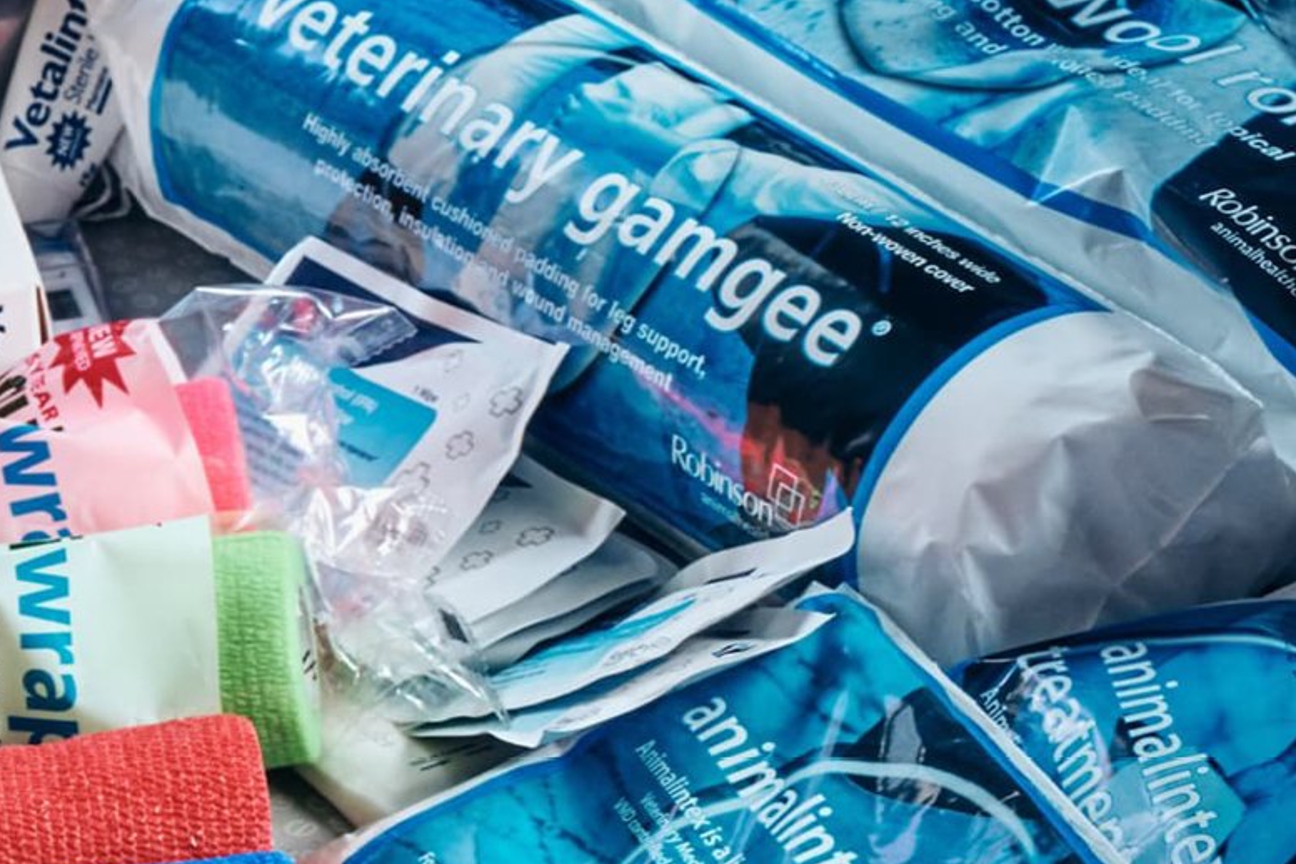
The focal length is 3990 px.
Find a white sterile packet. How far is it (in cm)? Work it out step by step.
Position in the image: (658, 624)
Opposite edges: (449, 731), (849, 524)
Size in pixels = √((849 - 449)² + (731 - 524)²) = 450 px
True size ≈ 10.7 cm
Depth = focal length × true size / size in pixels = 3990 × 10.7 / 450 = 94.9 cm
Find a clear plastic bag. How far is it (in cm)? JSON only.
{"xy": [54, 479], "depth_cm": 95.9}
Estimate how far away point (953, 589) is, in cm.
95.0
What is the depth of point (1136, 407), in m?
0.93
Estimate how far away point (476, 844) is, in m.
0.92
